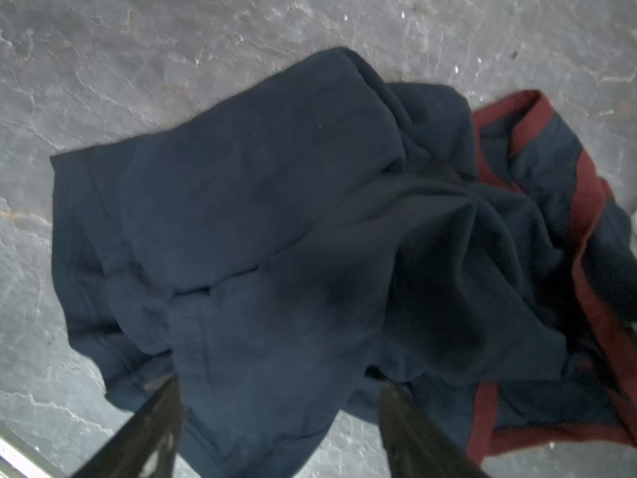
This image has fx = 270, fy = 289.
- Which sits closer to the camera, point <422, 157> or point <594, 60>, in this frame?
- Point <422, 157>, it seems.
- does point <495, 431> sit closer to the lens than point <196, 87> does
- no
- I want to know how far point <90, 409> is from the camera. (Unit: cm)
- That's 19.3 cm.
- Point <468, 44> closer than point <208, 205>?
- no
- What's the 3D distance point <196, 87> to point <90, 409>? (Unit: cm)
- Roughly 26.7 cm in a straight line.
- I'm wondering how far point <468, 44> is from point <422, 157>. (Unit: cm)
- I get 13.6 cm.
